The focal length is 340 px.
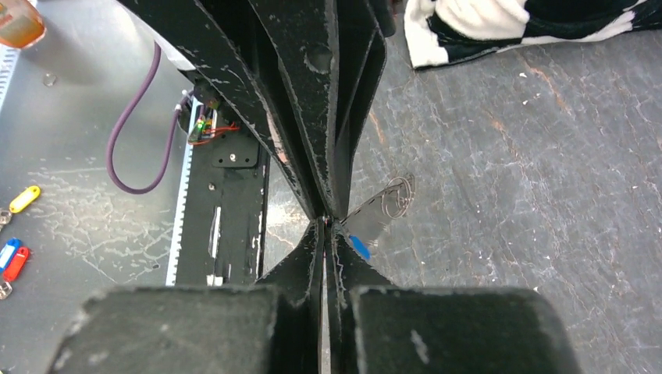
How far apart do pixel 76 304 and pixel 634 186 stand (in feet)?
2.514

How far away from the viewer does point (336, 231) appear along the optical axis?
0.124m

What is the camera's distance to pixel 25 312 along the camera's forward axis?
45.8cm

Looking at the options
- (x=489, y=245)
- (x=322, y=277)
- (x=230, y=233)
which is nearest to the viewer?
(x=322, y=277)

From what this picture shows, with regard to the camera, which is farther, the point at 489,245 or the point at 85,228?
the point at 85,228

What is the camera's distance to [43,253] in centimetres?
48.1

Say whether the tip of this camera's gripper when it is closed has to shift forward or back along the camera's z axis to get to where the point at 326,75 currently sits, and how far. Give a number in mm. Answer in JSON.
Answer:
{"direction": "back", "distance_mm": 52}

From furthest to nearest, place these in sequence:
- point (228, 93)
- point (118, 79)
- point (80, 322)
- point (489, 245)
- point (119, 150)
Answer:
point (118, 79)
point (119, 150)
point (489, 245)
point (228, 93)
point (80, 322)

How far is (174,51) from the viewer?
0.365m

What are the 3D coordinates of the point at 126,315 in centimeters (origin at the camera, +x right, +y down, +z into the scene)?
(-1.9, 1.2, 3.2)

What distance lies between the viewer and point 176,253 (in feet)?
1.529

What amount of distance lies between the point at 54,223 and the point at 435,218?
55.1cm

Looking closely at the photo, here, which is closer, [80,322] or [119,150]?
[80,322]

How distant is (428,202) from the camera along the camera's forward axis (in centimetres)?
46.1

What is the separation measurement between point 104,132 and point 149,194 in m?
0.139

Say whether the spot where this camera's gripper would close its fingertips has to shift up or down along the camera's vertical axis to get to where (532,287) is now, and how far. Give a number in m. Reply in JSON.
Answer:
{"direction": "down", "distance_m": 0.107}

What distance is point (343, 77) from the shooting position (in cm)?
12.5

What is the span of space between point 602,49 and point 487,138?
234 mm

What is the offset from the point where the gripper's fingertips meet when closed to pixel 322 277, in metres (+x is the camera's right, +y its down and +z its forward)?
(0.000, 0.005, -0.066)

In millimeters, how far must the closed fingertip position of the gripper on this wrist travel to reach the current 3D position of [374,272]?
63

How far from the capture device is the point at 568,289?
0.414 m

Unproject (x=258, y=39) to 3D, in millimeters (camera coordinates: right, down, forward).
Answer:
(-21, -44, 99)

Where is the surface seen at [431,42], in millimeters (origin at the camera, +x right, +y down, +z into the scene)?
(157, -225, 518)

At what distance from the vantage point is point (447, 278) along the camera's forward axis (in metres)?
0.430

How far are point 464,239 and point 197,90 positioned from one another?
38.9cm

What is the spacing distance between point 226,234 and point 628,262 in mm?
520

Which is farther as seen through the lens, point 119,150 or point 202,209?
point 119,150
